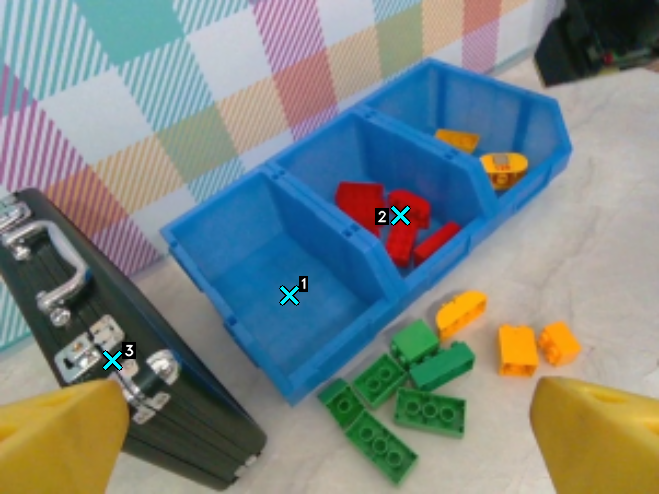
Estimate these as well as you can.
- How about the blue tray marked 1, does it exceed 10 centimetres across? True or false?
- true
